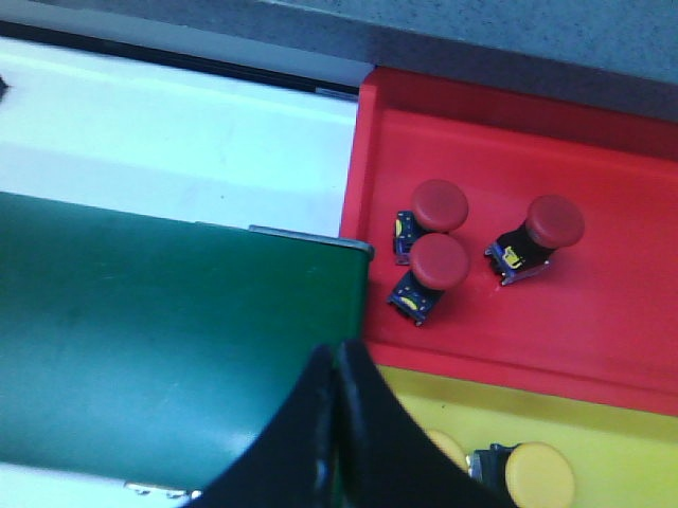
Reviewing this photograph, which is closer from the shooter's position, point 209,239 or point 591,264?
point 209,239

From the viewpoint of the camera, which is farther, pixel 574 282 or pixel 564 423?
pixel 574 282

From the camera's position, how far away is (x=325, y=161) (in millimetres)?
437

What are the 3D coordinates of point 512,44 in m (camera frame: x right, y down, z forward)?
(0.128, -0.143, 0.381)

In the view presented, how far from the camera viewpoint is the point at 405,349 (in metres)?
0.34

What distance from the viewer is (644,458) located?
13.95 inches

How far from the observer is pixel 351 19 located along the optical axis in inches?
14.84

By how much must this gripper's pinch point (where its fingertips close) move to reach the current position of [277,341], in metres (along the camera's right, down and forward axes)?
(-0.036, 0.024, 0.178)

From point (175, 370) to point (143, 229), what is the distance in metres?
0.09

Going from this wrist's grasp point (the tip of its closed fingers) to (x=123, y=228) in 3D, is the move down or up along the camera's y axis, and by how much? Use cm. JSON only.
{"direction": "up", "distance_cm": 4.0}

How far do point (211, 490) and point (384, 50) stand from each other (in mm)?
381

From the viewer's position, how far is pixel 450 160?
1.453ft

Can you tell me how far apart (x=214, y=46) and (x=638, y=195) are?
1.247 feet

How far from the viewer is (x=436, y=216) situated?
1.083 ft

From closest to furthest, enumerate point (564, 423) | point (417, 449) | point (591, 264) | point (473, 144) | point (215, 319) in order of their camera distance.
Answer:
point (417, 449), point (215, 319), point (564, 423), point (591, 264), point (473, 144)

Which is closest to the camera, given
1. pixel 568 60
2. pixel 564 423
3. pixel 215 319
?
pixel 215 319

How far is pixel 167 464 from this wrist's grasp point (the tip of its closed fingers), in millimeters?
188

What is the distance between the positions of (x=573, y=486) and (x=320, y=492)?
26.2 cm

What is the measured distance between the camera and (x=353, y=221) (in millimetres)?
375

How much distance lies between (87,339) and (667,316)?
0.41 m

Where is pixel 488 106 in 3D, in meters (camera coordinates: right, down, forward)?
(0.129, -0.114, 0.440)

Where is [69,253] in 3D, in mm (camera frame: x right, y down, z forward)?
(-153, 7, 302)

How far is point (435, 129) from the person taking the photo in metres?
0.46

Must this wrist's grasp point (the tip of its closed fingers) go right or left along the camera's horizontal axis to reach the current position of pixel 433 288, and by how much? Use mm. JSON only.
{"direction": "right", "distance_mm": 56}

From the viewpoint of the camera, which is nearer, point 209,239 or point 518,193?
point 209,239

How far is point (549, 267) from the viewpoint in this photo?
409mm

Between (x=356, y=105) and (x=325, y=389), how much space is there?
1.319 feet
